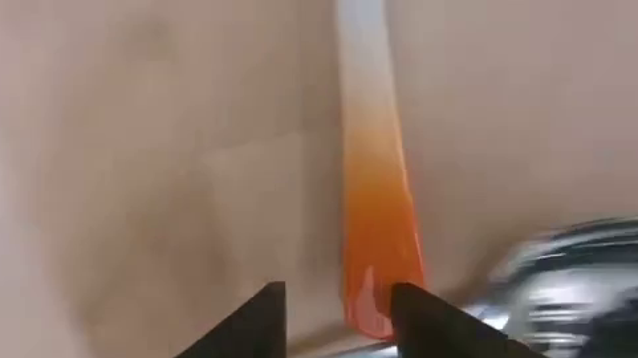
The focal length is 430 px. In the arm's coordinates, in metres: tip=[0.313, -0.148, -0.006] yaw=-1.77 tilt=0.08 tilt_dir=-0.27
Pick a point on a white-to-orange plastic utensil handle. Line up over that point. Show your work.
White-to-orange plastic utensil handle: pixel (382, 263)
Going straight down, the gripper lands at: (334, 308)
Gap right in the picture ≈ 0.011 m
Gap up in the picture ≈ 0.012 m
Picture right, in the arm's axes = (cos(yaw), sin(yaw)) = (cos(-1.77), sin(-1.77)) = (-0.198, -0.980)
Picture up, in the arm's axes = (-sin(yaw), cos(yaw)) = (0.980, -0.198)
Move = gap right × picture right + gap up × picture up = 0.011 × (-0.198, -0.980) + 0.012 × (0.980, -0.198) = (0.010, -0.013) m
Target = tip + move = (0.313, -0.148) + (0.010, -0.013) = (0.323, -0.161) m
Length of the move = √(0.010² + (-0.013)²) = 0.016 m
Lined up to begin with (within 0.02 m)? 0.016 < 0.02, so yes
